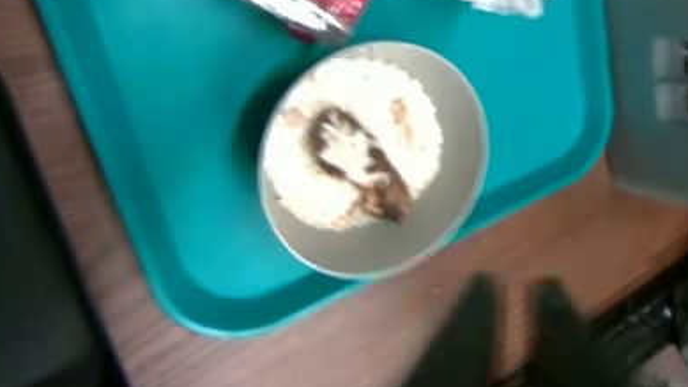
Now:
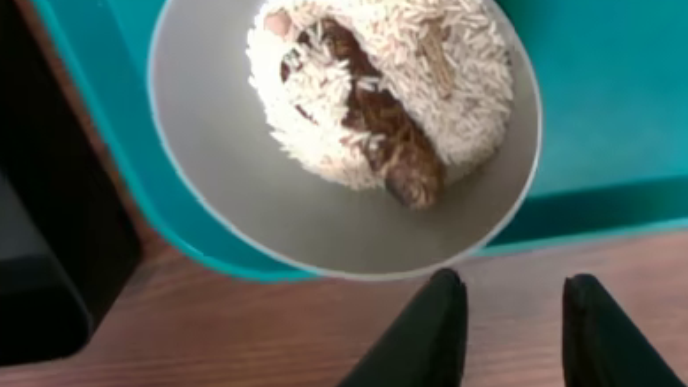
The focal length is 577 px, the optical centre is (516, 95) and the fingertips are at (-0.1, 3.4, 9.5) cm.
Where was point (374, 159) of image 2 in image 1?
[383, 189]
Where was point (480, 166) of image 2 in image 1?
[427, 188]
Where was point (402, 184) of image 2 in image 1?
[396, 205]
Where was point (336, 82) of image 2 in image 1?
[360, 143]
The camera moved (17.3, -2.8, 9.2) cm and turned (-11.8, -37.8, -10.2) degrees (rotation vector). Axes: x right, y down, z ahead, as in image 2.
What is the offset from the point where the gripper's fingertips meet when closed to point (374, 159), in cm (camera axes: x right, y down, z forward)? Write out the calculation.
In image 1: (383, 189)
Lens distortion: small
With the camera's turn undone = (383, 189) rotated by (11.8, 37.8, 10.2) degrees = (777, 78)
Parallax in x = 777 − 374 = 403 px
Pixels from centre = 777 − 516 = 261 px
Depth = (focal length × move right − pixels from centre × move ahead) / parallax = (577 × 17.3 − 261 × 9.2) / 403 = (9982.1 − 2401.2) / 403 = 7580.9 / 403 = 18.8 cm
Right of the camera = (x − centre x) × depth / focal length = (374 − 516) × 18.8 / 577 = -4.6 cm
Down from the camera = (y − centre y) × depth / focal length = (159 − 95) × 18.8 / 577 = 2.1 cm
Offset = (right, down, depth) − fingertips = (-4.6, 2.1, 18.8) − (-0.1, 3.4, 9.5) = (-4.5, -1.3, 9.3) cm
Is that point where the fingertips would close? no
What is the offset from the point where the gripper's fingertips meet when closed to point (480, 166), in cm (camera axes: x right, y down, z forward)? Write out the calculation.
In image 1: (427, 188)
Lens distortion: small
With the camera's turn undone = (427, 188) rotated by (11.8, 37.8, 10.2) degrees = (828, 87)
Parallax in x = 828 − 480 = 348 px
Pixels from centre = 828 − 516 = 312 px
Depth = (focal length × move right − pixels from centre × move ahead) / parallax = (577 × 17.3 − 312 × 9.2) / 348 = (9982.1 − 2870.4) / 348 = 7111.7 / 348 = 20.4 cm
Right of the camera = (x − centre x) × depth / focal length = (480 − 516) × 20.4 / 577 = -1.3 cm
Down from the camera = (y − centre y) × depth / focal length = (166 − 95) × 20.4 / 577 = 2.5 cm
Offset = (right, down, depth) − fingertips = (-1.3, 2.5, 20.4) − (-0.1, 3.4, 9.5) = (-1.2, -0.9, 10.9) cm
Is that point where the fingertips would close? no
